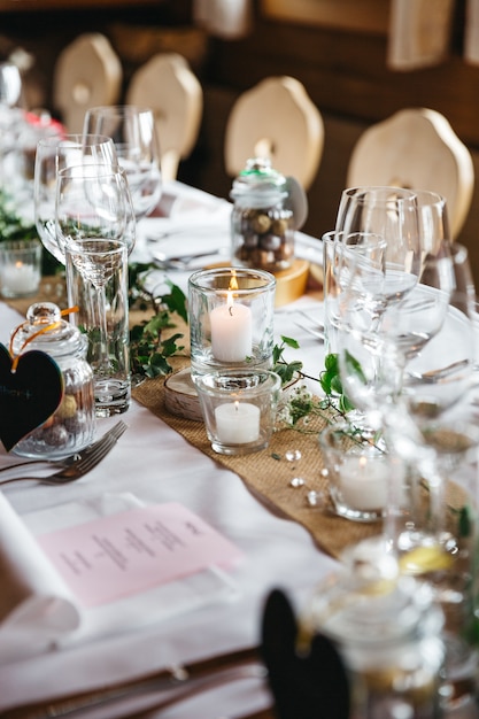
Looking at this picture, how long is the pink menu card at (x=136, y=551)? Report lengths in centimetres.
13 cm
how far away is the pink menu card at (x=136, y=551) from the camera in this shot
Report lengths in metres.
1.14 m
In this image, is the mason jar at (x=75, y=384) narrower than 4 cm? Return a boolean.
false
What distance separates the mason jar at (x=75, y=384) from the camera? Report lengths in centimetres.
128 cm
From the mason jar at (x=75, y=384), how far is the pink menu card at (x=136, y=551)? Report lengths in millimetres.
195 mm
